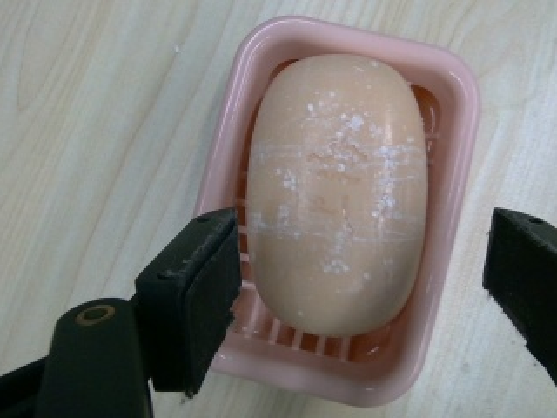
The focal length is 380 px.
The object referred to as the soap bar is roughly 8.9 centimetres long.
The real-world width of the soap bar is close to 5.4 centimetres.
